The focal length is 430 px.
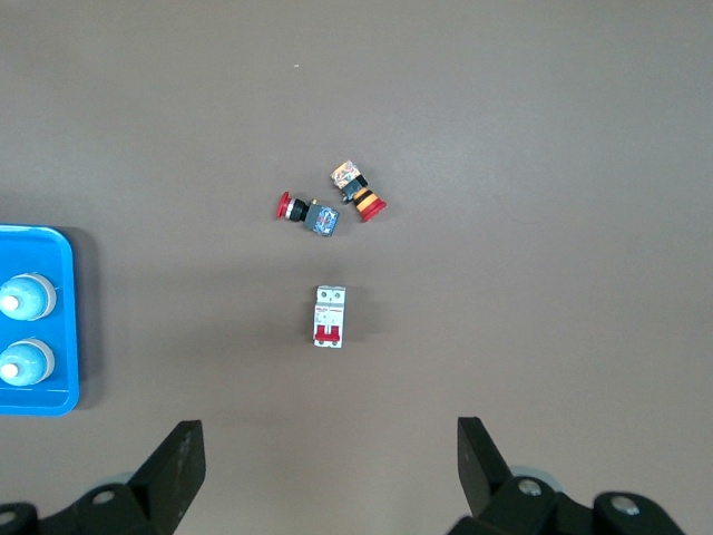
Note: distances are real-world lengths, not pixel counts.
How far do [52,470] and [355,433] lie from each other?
45.7 centimetres

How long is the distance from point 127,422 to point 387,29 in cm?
65.7

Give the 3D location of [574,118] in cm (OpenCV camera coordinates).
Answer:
(28.5, -19.9, 56.5)

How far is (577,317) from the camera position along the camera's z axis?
23.76 inches

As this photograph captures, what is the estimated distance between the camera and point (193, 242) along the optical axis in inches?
23.22

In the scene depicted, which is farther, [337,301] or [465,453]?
[337,301]

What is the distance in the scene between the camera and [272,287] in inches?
23.55

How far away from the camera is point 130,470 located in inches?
25.08

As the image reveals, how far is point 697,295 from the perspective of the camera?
599 millimetres

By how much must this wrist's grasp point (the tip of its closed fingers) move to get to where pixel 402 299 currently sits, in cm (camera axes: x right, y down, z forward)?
(7.2, -1.8, 43.7)

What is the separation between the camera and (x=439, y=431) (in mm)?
628

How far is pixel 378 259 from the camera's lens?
1.947 ft

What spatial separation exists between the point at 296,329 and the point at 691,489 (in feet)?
2.079

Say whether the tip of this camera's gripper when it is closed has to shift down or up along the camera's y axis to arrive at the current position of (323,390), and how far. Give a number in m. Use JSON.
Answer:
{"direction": "down", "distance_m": 0.115}

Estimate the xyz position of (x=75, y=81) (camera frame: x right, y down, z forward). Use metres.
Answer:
(-0.372, -0.246, 0.560)

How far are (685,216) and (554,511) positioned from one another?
2.111 feet

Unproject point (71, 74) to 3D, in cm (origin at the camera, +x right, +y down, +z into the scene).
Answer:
(-37.6, -25.5, 55.9)

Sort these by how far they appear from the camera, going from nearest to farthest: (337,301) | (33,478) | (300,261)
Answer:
(337,301), (300,261), (33,478)

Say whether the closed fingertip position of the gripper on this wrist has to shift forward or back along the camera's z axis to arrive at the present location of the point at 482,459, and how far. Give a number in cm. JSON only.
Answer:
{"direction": "back", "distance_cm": 4.5}

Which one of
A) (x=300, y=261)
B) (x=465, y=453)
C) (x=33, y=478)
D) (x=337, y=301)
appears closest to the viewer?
(x=465, y=453)

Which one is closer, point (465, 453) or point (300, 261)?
point (465, 453)

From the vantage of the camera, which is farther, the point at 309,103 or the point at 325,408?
the point at 325,408

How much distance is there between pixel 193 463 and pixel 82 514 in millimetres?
45

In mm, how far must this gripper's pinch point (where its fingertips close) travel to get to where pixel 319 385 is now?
469

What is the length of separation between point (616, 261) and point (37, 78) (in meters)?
0.814

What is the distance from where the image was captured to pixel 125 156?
22.59 inches

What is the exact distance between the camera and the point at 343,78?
559mm
